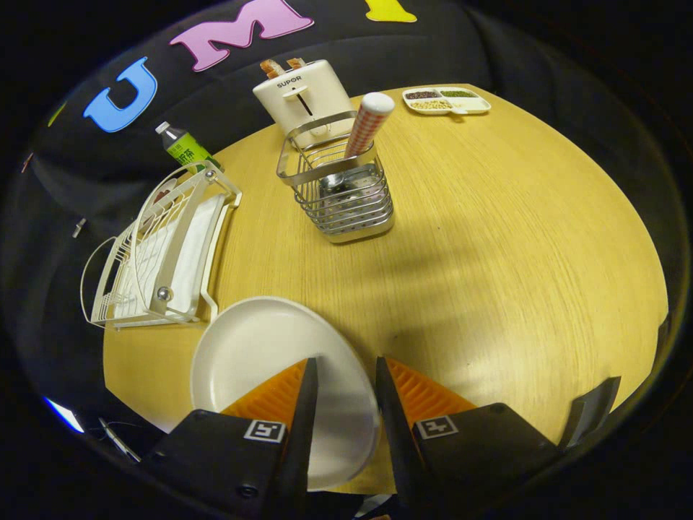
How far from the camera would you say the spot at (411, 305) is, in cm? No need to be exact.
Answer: About 17cm
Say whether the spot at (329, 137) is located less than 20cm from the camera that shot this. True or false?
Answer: False
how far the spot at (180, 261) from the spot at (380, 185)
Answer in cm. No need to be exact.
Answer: About 32cm
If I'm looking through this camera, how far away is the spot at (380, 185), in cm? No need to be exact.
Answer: About 17cm
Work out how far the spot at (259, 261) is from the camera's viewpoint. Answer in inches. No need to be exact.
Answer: About 10in
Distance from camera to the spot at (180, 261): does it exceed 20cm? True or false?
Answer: True
